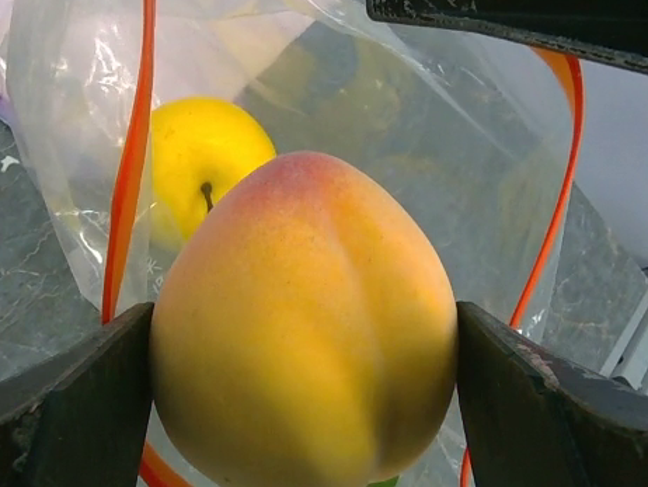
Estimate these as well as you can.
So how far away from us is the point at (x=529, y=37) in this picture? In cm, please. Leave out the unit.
12.0

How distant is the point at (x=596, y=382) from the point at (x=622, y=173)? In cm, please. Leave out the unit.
59.0

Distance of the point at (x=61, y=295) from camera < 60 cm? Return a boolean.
true

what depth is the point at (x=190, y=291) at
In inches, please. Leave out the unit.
4.5

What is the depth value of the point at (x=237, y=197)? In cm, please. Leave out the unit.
12.2

